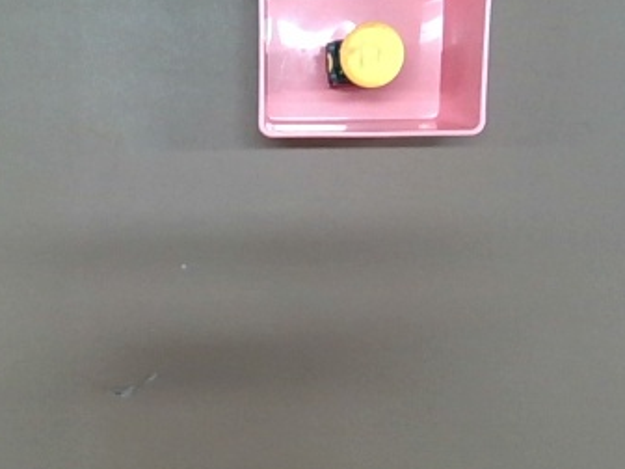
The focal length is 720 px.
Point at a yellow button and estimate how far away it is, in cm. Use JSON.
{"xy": [372, 49], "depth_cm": 43.8}
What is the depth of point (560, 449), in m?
0.58
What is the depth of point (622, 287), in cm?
55.3
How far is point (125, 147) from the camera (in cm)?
52.9
